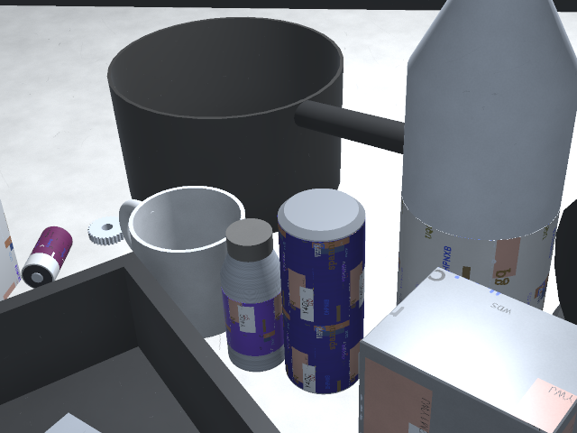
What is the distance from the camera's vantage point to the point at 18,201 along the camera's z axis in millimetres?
789

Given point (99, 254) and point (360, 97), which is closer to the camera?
point (99, 254)

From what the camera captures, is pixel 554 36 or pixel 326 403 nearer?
pixel 554 36

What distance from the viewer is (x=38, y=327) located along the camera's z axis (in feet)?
1.86

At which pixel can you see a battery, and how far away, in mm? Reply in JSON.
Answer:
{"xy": [47, 257], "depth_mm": 678}

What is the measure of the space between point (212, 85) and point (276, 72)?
65 mm

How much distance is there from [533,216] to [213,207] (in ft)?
0.90

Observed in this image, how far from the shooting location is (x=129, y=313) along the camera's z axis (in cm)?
60.4

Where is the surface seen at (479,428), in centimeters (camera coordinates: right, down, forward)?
(8.0, 8.9, 36.8)

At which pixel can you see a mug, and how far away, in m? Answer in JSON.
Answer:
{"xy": [185, 230], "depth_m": 0.673}

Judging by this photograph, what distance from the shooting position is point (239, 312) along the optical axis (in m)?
0.57

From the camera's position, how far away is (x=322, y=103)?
699 mm

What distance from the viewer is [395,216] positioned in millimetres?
748

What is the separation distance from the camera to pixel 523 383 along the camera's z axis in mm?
367

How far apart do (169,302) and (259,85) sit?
0.36m

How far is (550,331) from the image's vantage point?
39.2 centimetres

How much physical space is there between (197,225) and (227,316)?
108 mm

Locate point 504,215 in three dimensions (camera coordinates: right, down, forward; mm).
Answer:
(111, -1, 449)

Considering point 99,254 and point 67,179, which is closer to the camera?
point 99,254
